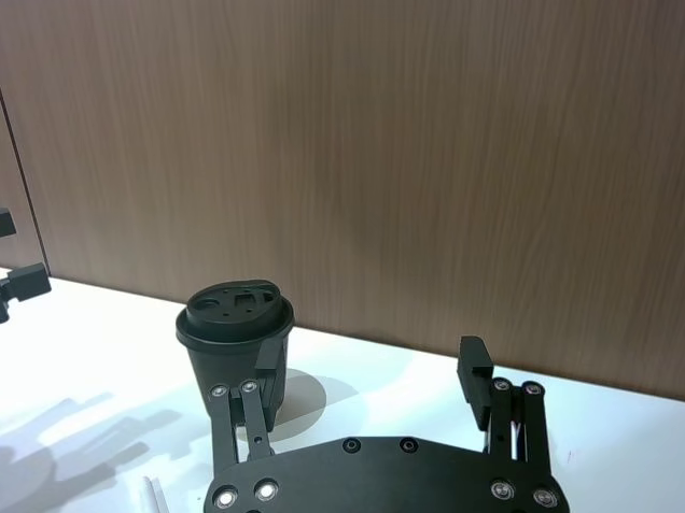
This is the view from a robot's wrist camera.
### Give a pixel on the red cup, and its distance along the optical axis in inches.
can't see any red cup

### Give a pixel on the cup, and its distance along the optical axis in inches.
<236, 322>, 11.8 inches

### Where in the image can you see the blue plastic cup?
no blue plastic cup in this image

